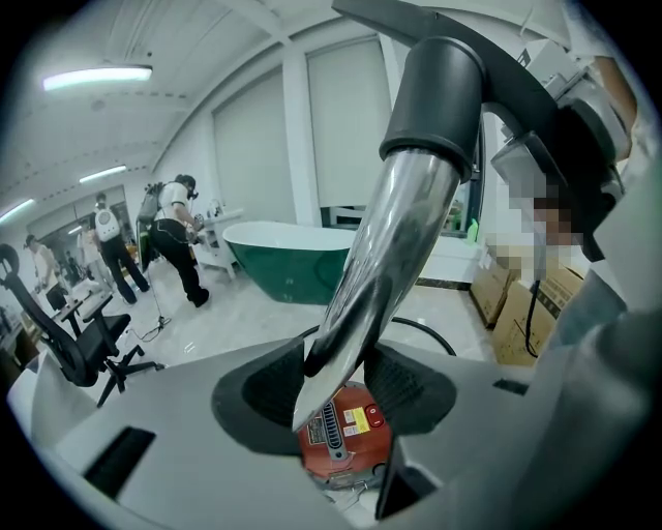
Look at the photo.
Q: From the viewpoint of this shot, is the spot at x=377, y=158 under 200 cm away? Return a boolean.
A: true
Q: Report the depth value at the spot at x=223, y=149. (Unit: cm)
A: The depth is 175 cm.
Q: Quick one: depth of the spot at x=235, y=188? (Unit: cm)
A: Roughly 195 cm.
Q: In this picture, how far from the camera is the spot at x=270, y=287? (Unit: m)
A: I'd say 1.23 m.
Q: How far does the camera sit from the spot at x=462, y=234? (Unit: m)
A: Estimated at 1.31 m.
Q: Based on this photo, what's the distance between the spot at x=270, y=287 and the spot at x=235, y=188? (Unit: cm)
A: Best guess: 173 cm.
